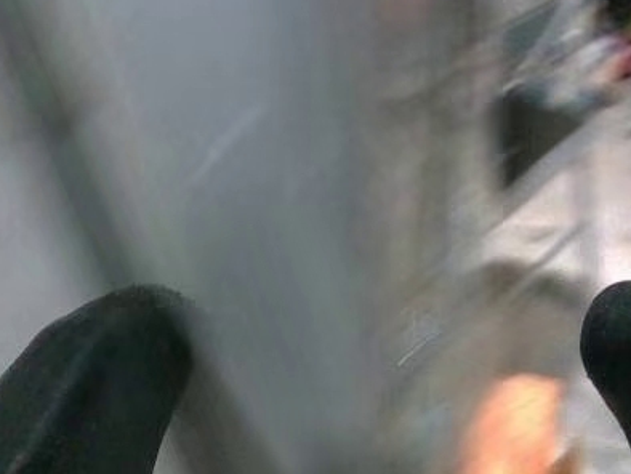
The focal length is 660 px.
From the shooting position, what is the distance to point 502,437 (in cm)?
73.3

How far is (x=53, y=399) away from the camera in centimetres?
6.5

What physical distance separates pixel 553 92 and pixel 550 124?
0.239 feet

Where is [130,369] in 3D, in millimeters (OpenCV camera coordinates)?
(-23, 16, 80)

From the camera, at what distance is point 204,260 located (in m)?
0.10

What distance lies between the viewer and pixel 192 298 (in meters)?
0.10

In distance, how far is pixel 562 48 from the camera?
0.93m

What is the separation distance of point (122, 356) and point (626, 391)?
0.07 m

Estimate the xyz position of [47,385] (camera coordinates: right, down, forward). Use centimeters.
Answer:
(-2.8, 1.5, 6.8)

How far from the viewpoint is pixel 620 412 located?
0.285 feet

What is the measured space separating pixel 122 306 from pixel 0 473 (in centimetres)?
2.9

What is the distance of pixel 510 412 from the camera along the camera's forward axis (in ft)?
2.50

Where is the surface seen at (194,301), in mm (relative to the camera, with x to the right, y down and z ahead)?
(-18, 10, 100)

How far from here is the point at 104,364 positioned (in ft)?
0.24

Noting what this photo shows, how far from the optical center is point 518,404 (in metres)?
0.77
